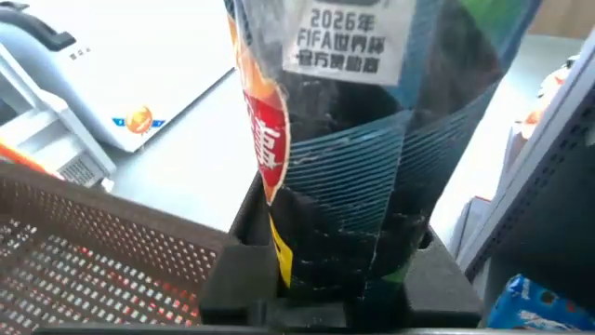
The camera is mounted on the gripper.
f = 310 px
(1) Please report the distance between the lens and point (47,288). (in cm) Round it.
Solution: 33 cm
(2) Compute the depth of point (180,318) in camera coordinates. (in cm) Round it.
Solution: 29 cm
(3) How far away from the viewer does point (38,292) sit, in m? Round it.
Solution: 0.33 m
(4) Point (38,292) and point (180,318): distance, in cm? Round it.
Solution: 17 cm
